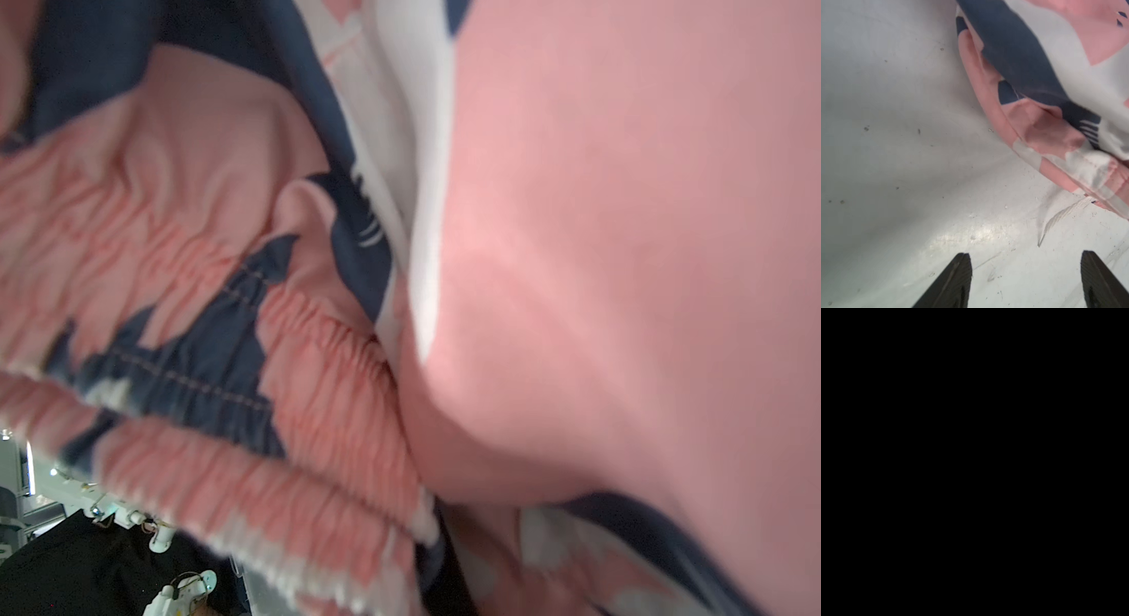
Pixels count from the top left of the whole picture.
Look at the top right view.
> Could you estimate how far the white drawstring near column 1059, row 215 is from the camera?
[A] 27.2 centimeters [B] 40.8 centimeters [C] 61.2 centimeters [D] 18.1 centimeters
D
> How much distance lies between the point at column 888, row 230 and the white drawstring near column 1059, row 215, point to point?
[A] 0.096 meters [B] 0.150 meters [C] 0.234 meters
B
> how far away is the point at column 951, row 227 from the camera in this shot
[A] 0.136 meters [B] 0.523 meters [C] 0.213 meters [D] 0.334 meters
A
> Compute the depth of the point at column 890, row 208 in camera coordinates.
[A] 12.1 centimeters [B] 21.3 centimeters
A
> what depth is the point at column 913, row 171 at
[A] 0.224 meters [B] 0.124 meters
B
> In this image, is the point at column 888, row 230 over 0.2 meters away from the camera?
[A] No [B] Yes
A
